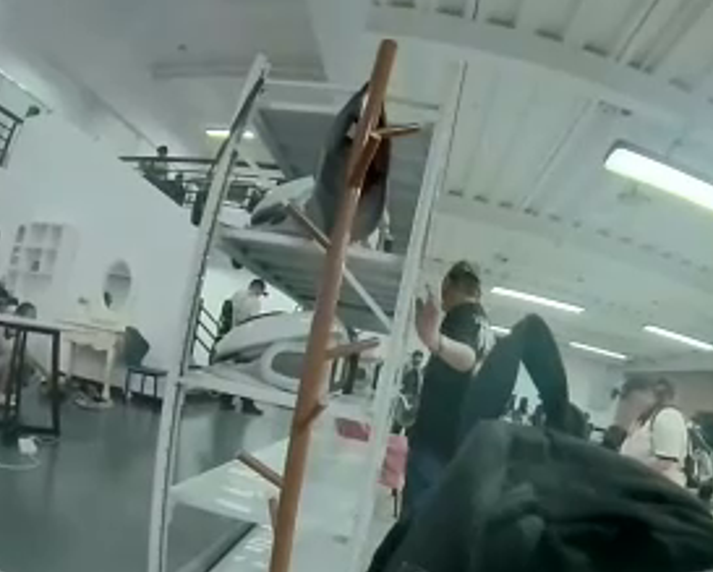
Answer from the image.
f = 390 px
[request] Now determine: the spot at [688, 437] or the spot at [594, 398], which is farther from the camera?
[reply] the spot at [594, 398]
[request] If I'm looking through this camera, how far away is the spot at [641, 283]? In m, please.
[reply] approx. 3.86 m
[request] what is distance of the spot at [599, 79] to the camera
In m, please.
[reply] approx. 1.73 m
